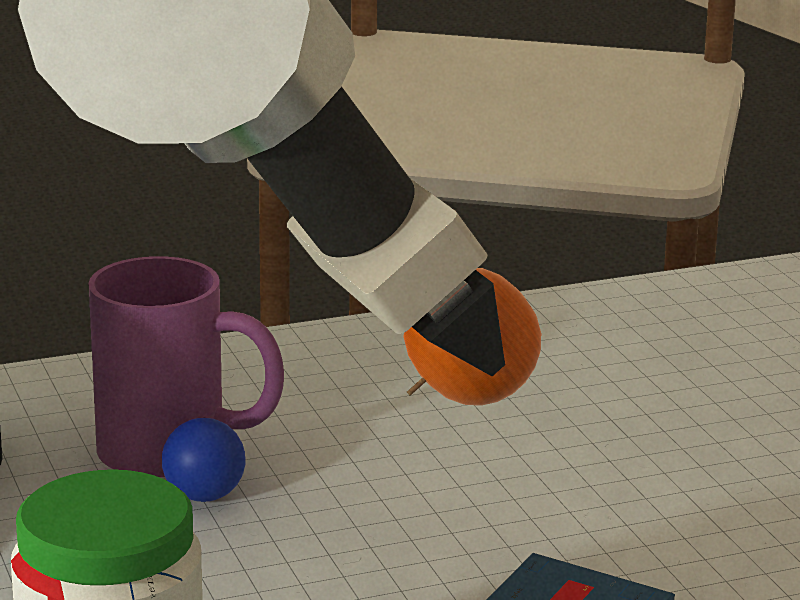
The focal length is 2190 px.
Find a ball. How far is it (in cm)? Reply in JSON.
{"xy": [203, 459], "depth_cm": 110.2}
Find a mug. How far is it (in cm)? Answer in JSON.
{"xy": [164, 357], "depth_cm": 112.3}
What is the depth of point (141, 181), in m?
3.233
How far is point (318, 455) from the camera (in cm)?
117.5
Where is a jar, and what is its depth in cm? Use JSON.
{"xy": [106, 540], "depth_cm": 83.0}
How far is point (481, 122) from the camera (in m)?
2.107
